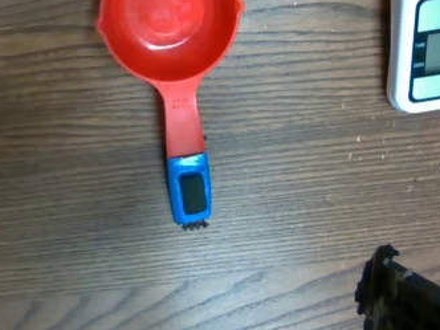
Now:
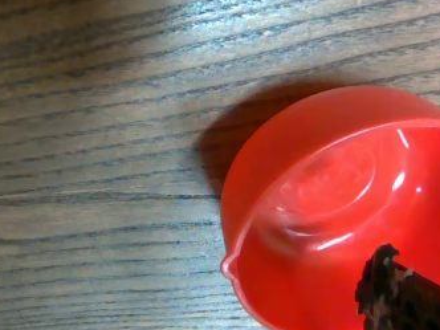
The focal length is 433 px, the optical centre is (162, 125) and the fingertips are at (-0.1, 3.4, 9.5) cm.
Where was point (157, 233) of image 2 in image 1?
[81, 50]
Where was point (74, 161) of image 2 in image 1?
[31, 6]
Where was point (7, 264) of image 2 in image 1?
out of view
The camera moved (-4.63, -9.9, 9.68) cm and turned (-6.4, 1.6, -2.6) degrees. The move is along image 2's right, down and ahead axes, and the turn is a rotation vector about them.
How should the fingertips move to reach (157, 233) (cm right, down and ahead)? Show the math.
Same point in image 1: (81, 50)
Lens distortion: small
Without the rotation = (81, 50) rotated by (6.4, -1.6, 2.6) degrees = (71, -6)
Shift in y = -6 - 233 = -239 px
Pixels from centre = -6 - 125 = -131 px
Depth = (focal length * move down - pixels from centre * move ahead) / shift = (433 * (-9.9) - (-131) * 9.68) / (-239) = (-4286.7 - (-1268.08)) / (-239) = -3018.62 / (-239) = 12.6 cm
Right of the camera = (x - centre x) * depth / focal length = (157 - 162) * 12.6 / 433 = -0.1 cm
Down from the camera = (y - centre y) * depth / focal length = (233 - 125) * 12.6 / 433 = 3.1 cm
Offset = (right, down, depth) - fingertips = (-0.1, 3.1, 12.6) - (-0.1, 3.4, 9.5) = (0.0, -0.3, 3.1) cm
Would the fingertips close on that exact spot? no
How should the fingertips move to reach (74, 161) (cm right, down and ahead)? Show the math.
Same point in image 1: (31, 6)
Lens distortion: small
Without the rotation = (31, 6) rotated by (6.4, -1.6, 2.6) degrees = (19, -56)
Shift in y = -56 - 161 = -217 px
Pixels from centre = -56 - 125 = -181 px
Depth = (focal length * move down - pixels from centre * move ahead) / shift = (433 * (-9.9) - (-181) * 9.68) / (-217) = (-4286.7 - (-1752.08)) / (-217) = -2534.62 / (-217) = 11.7 cm
Right of the camera = (x - centre x) * depth / focal length = (74 - 162) * 11.7 / 433 = -2.4 cm
Down from the camera = (y - centre y) * depth / focal length = (161 - 125) * 11.7 / 433 = 1.0 cm
Offset = (right, down, depth) - fingertips = (-2.4, 1.0, 11.7) - (-0.1, 3.4, 9.5) = (-2.3, -2.4, 2.2) cm
Would the fingertips close on that exact spot? no
